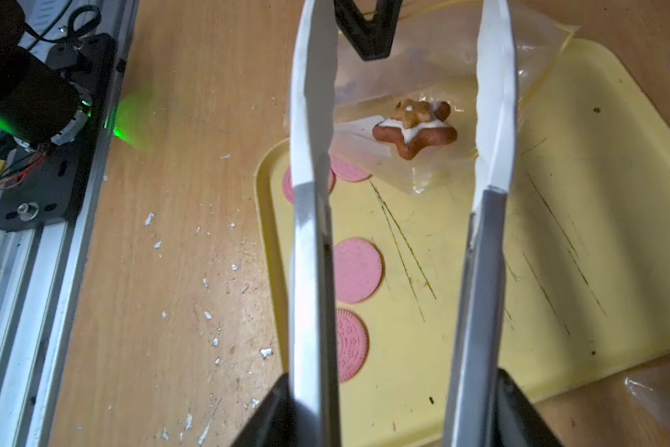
1. Along the approach axis only, how far from the fingertips to the scratched yellow tray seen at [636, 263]?
approx. 13.4 centimeters
2. What is the projected distance from the fingertips to the brown star-shaped iced cookie along the approach direction?
approx. 19.9 centimeters
3. Gripper aimed at the brown star-shaped iced cookie, within 4 centimeters?
yep
